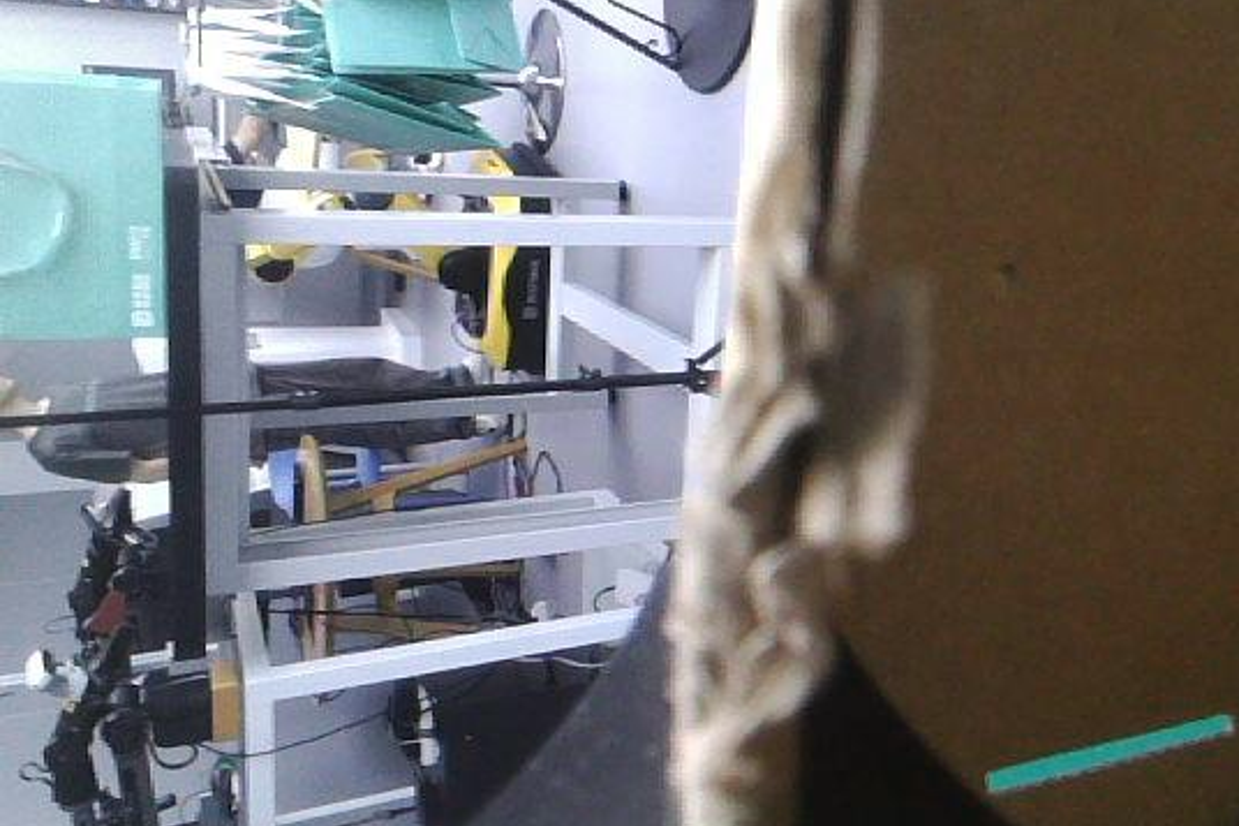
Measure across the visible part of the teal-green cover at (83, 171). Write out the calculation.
Real span ≈ 42.7 cm
Endpoints: (83, 75), (83, 336)
Span in the image = 336 - 75 = 261 px
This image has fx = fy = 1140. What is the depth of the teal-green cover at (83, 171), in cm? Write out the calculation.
Depth = focal length * real span / span in the image = 1140 * 42.7 / 261 = 186.5 cm
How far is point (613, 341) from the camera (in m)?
2.65
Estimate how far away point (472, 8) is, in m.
1.95
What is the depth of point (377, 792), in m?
2.72
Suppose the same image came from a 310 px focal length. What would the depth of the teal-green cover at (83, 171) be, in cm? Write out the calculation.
Depth = focal length * real span / span in the image = 310 * 42.7 / 261 = 50.7 cm
